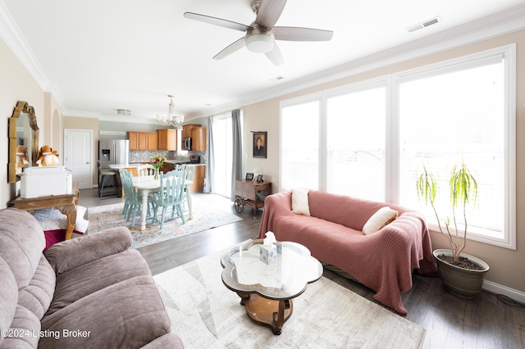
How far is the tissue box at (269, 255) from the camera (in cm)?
190.3
